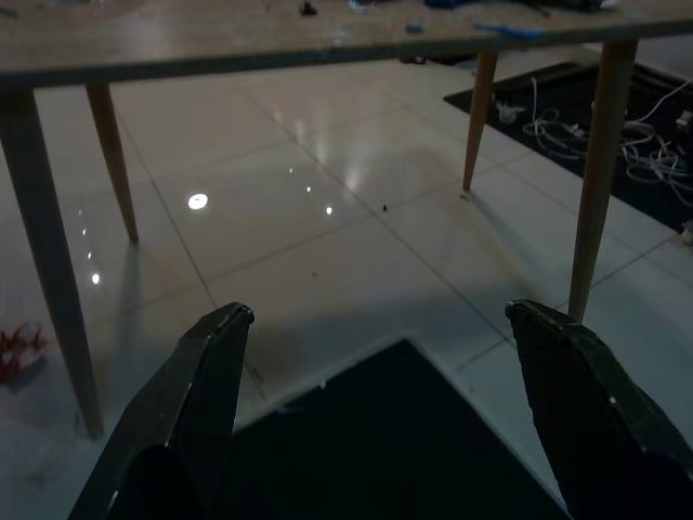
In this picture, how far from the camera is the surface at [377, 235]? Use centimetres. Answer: Its depth is about 129.8 centimetres.
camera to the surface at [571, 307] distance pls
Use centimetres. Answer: Approximately 95.4 centimetres.
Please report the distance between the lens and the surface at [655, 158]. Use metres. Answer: Approximately 1.620 metres.
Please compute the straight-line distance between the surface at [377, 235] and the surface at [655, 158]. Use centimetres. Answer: I get 113.0 centimetres.
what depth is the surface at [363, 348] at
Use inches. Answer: Around 39.6 inches.
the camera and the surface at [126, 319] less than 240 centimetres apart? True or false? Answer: true
